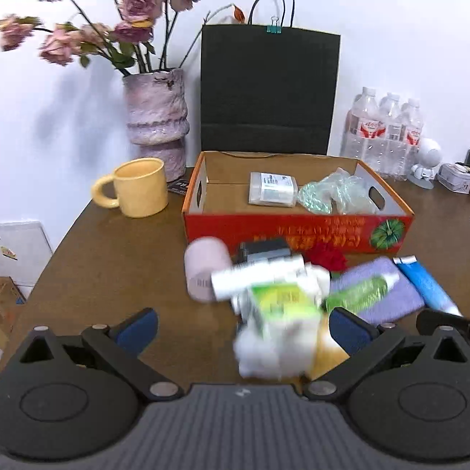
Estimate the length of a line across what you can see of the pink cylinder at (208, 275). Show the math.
Actual size ≈ 7.3 cm
Edge pixels: (205, 237), (211, 301)
Apparent size = √((211 − 205)² + (301 − 237)²) = 64 px
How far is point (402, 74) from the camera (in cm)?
48.2
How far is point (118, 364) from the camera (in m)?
0.07
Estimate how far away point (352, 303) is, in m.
0.27
